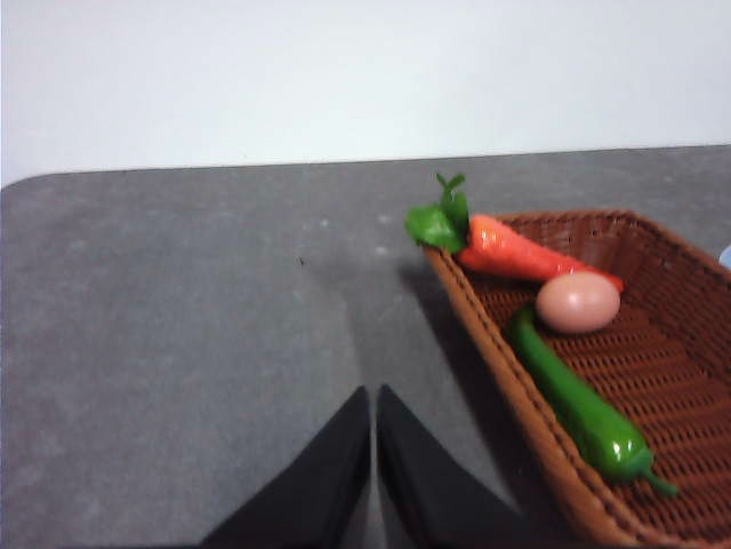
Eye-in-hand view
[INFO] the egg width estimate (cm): 5.6
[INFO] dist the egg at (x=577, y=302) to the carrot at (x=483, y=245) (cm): 7.6
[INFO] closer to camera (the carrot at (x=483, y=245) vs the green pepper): green pepper
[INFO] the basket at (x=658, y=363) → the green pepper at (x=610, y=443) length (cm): 12.9
